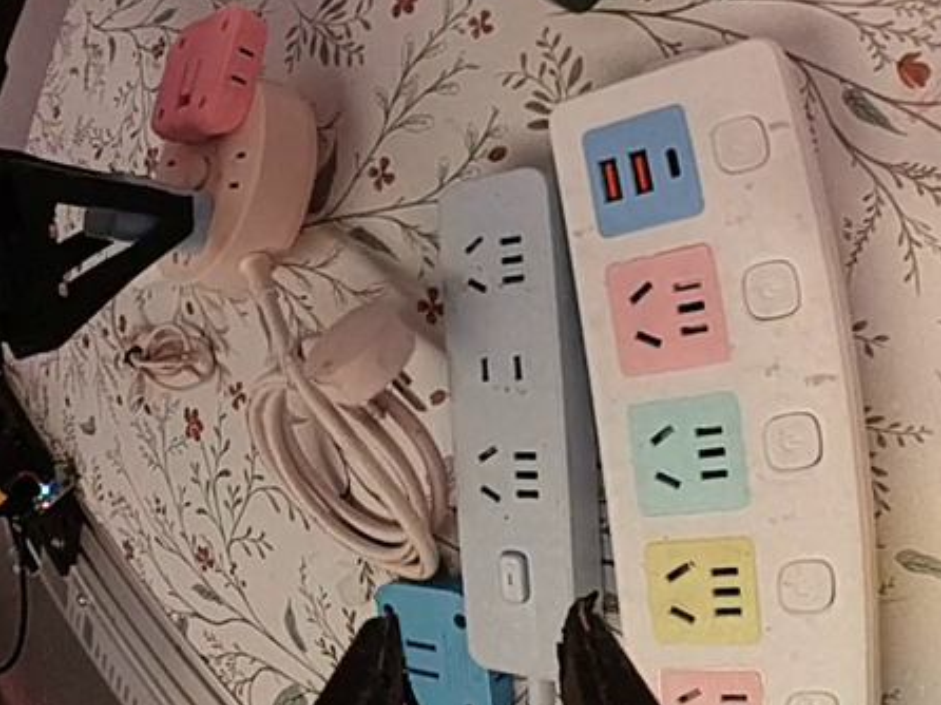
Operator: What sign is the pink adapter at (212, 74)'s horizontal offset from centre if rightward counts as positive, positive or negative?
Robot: Negative
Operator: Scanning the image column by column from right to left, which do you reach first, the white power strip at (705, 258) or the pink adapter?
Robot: The white power strip
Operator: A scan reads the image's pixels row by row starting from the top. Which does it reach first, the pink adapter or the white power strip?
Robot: The pink adapter
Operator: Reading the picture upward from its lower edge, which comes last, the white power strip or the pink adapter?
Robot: The pink adapter
